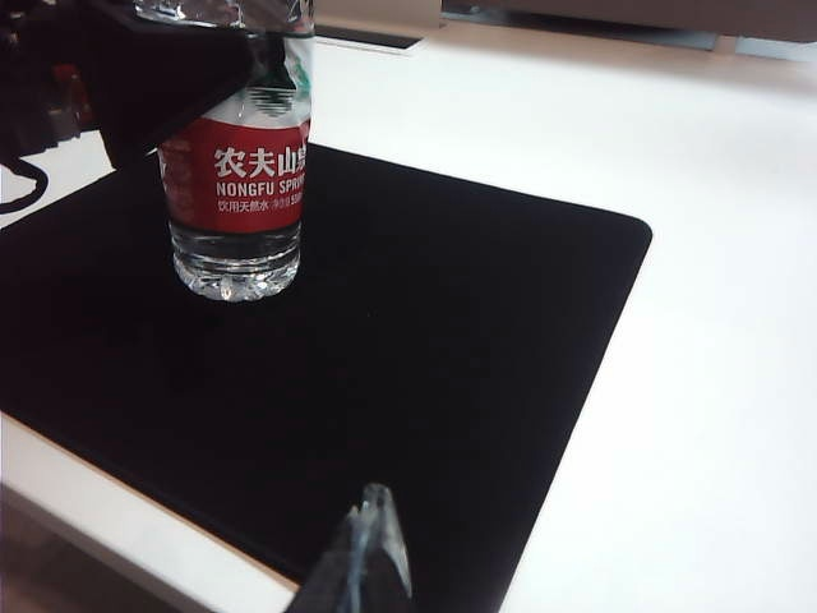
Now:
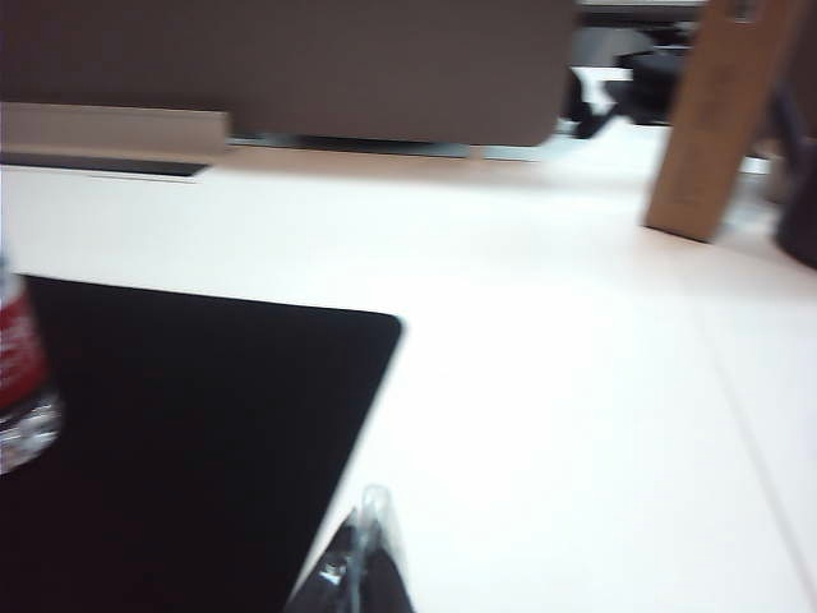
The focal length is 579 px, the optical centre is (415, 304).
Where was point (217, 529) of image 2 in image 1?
[456, 400]
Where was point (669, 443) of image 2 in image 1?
out of view
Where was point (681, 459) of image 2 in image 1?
out of view
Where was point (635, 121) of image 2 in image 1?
out of view
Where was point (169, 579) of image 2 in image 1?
[412, 437]
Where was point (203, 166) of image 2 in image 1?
[417, 40]
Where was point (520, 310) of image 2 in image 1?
[787, 231]
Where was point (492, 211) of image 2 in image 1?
[746, 114]
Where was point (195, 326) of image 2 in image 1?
[420, 199]
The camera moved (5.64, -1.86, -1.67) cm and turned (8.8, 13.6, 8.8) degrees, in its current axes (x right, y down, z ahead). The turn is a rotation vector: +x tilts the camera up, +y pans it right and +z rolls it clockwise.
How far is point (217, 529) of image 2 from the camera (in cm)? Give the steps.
Same point in image 1: (456, 400)
Lens distortion: small
Corrected for the turn = (456, 400) rotated by (-8.8, -13.6, -8.8) degrees = (339, 499)
Shift in x = 339 − 217 = 122 px
Pixels from centre = 339 − 415 = -76 px
Depth = (focal length × move right − pixels from centre × move ahead) ÷ shift = (579 × 5.64 − (-76) × (-1.67)) ÷ 122 = (3265.56 − 126.92) ÷ 122 = 3138.64 ÷ 122 = 25.7 cm
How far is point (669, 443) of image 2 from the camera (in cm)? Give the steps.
Same point in image 1: out of view, so can't triangulate
Depth by eye ≈ 31.2 cm
